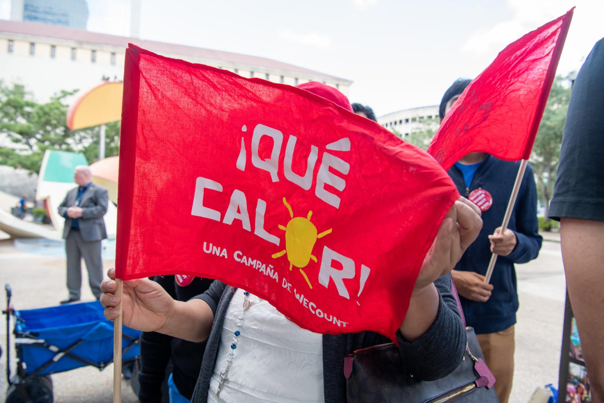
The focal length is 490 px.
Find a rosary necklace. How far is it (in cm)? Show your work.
Pixel: (235, 339)
Opposite edges: (217, 396), (249, 292)
Size in pixels = sqrt((249 - 217)^2 + (396 - 292)^2) = 109 px
Actual size: about 22.0 cm
Depth = focal length * actual size / size in pixels = 490 * 22.0 / 109 = 98.9 cm
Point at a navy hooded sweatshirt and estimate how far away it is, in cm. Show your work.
Pixel: (481, 247)
Opposite edges: (493, 331), (505, 161)
Size in pixels = sqrt((505 - 493)^2 + (331 - 161)^2) = 170 px
Actual size: about 48.4 cm
Depth = focal length * actual size / size in pixels = 490 * 48.4 / 170 = 139.5 cm
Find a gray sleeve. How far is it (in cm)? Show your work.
Pixel: (437, 340)
Opposite edges: (421, 379), (450, 276)
Size in pixels = sqrt((450 - 421)^2 + (379 - 276)^2) = 107 px
Actual size: about 17.7 cm
Depth = focal length * actual size / size in pixels = 490 * 17.7 / 107 = 81.1 cm
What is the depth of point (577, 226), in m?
0.70
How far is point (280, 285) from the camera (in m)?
0.91
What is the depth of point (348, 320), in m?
0.83
